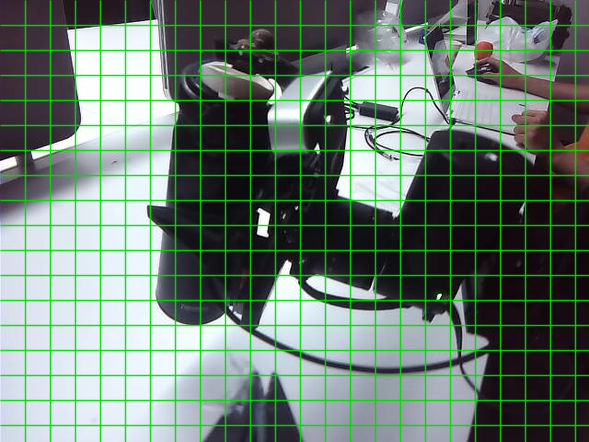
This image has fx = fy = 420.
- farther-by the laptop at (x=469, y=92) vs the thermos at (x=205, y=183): 102.4cm
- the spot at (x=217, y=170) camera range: 24.7cm
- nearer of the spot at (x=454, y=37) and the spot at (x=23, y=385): the spot at (x=23, y=385)
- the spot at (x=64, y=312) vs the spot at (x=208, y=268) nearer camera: the spot at (x=208, y=268)
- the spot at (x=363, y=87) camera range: 120.5cm
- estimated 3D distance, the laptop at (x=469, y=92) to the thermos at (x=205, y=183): 122.8cm
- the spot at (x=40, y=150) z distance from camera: 68.7cm
